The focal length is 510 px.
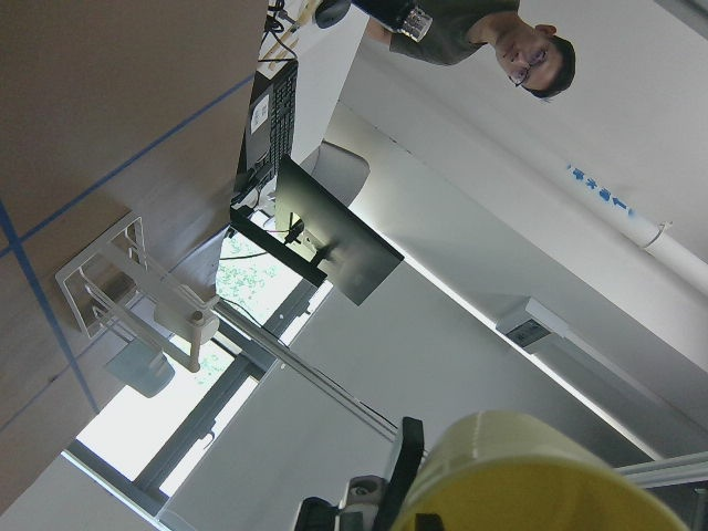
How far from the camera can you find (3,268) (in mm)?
534

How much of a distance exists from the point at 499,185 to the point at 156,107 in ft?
6.767

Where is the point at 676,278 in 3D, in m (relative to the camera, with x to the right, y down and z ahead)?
(1.558, 0.047, 2.483)

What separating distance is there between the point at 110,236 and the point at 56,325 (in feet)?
0.553

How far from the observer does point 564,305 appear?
251.7 centimetres

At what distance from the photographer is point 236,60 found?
67.6 cm

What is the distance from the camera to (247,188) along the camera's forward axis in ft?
4.099

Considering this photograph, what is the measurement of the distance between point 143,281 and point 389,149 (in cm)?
190.7

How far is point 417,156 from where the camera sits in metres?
2.376

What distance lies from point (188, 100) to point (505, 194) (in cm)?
200.1

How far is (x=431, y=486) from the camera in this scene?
18.4cm

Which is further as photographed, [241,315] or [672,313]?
[672,313]

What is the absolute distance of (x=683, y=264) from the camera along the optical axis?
2397 millimetres

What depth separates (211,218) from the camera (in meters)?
0.992

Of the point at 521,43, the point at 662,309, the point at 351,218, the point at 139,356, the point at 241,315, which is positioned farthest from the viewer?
the point at 662,309

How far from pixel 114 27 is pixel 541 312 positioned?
8.051 ft

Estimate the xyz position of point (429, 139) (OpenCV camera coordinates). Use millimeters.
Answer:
(355, -608, 2430)

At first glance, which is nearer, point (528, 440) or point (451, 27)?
point (528, 440)

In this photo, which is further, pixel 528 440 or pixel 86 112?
pixel 86 112

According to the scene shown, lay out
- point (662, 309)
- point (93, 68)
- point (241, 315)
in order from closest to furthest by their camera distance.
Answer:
point (93, 68) < point (241, 315) < point (662, 309)

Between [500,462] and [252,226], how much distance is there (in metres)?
1.101

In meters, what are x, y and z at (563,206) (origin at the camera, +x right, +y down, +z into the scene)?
(1.005, -0.299, 2.473)

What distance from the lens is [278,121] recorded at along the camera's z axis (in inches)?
47.92
